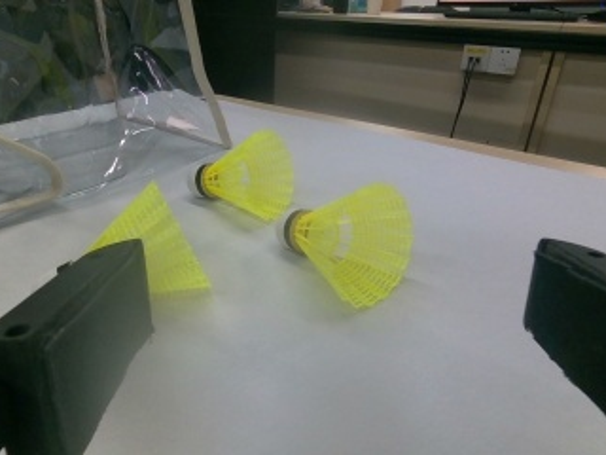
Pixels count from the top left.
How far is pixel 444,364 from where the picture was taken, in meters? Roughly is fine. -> 0.19
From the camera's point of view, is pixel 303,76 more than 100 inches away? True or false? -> False
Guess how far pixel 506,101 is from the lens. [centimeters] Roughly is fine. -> 145
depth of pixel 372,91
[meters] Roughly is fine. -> 1.71
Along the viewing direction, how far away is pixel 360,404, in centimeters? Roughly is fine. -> 17
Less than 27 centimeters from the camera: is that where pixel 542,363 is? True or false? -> True
